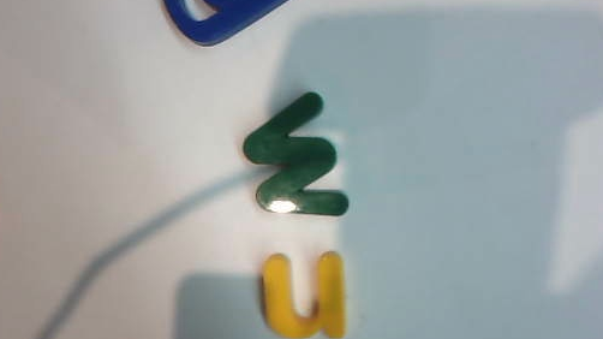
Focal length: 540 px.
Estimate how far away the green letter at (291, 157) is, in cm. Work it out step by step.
Real size ~ 2.7 cm
Edges: (279, 112), (306, 213)
Apparent size = sqrt((306 - 279)**2 + (213 - 112)**2) = 105 px
Distance = focal length * real size / apparent size = 540 * 2.7 / 105 = 13.9 cm
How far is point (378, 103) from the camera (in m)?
0.14
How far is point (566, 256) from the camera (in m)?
0.14
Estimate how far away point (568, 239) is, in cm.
13.8
